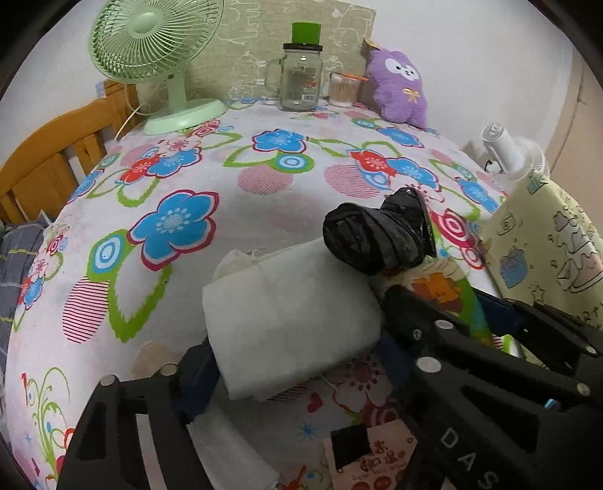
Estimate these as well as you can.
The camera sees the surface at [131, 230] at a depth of 6.3 inches.
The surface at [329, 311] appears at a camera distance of 4.2 inches.
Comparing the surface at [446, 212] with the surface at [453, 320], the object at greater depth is the surface at [446, 212].
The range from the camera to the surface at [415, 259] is 4.5 inches.
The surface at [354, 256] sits 4.0 inches from the camera.
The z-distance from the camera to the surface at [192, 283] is 5.4 inches.
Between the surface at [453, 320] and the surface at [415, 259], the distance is 1.9 inches.
